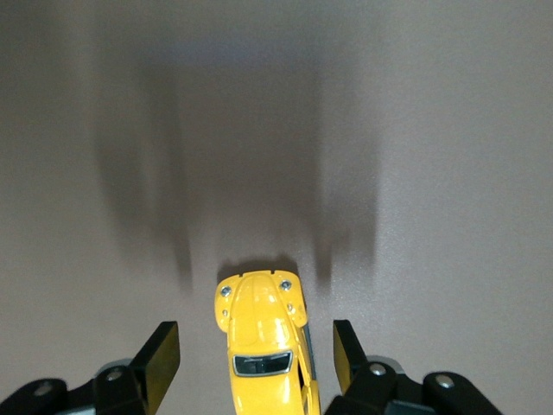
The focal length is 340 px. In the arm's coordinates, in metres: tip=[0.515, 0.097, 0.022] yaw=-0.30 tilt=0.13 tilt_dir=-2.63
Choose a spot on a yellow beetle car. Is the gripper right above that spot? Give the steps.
Yellow beetle car: pixel (264, 338)
Where the gripper would land: (256, 330)
Gap right in the image ≈ 0.005 m
Gap up in the image ≈ 0.003 m
Image right, in the arm's axes = (cos(yaw), sin(yaw)) = (cos(-0.30), sin(-0.30)) = (0.955, -0.296)
Image up, in the arm's axes = (-sin(yaw), cos(yaw)) = (0.296, 0.955)
Move = gap right × image right + gap up × image up = 0.005 × (0.955, -0.296) + 0.003 × (0.296, 0.955) = (0.006, 0.001) m
Target = tip + move = (0.515, 0.097) + (0.006, 0.001) = (0.521, 0.098) m
Distance to move = √(0.006² + 0.001²) = 0.006 m
Lined up (within 0.02 m)? 0.006 < 0.02, so yes
